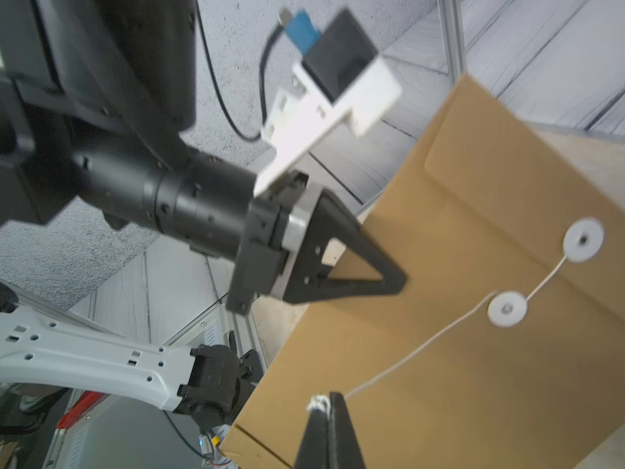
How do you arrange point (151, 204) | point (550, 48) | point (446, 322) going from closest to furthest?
point (151, 204) < point (446, 322) < point (550, 48)

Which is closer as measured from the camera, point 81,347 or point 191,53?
point 191,53

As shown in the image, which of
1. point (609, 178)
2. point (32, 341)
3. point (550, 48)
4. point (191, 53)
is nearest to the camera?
point (191, 53)

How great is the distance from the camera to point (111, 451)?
53.1cm

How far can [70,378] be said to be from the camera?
0.279 metres

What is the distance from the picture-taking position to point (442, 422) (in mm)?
192

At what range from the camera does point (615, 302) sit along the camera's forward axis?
0.146 meters

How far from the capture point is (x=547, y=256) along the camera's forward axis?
0.476 feet

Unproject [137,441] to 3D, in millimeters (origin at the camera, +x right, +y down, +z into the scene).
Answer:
(-335, 372, 511)

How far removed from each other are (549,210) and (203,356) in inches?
15.12

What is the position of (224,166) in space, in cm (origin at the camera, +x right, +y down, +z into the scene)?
(-4.8, -3.4, 15.1)

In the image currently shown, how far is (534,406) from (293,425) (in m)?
0.187

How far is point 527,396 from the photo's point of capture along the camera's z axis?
17.6cm

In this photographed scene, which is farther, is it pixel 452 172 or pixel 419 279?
pixel 419 279

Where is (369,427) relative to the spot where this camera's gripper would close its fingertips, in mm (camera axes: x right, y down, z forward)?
(39, 89, 110)

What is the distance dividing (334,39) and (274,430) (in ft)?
0.848

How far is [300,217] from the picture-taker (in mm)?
120

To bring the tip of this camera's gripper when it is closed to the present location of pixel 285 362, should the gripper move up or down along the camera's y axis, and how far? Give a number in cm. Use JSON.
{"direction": "down", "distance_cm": 3.6}

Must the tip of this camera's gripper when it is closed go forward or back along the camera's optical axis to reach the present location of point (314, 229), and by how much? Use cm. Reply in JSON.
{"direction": "forward", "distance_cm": 5.1}

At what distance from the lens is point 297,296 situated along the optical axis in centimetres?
16.0

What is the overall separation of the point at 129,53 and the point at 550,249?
0.737 ft

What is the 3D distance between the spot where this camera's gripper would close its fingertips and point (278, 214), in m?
0.072

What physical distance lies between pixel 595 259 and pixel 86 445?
0.889 meters

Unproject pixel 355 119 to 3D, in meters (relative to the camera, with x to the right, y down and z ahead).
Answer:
(0.021, -0.051, 0.127)

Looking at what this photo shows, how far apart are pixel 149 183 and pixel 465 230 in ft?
0.590

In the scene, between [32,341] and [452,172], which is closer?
[452,172]

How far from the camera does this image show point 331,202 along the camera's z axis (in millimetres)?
145
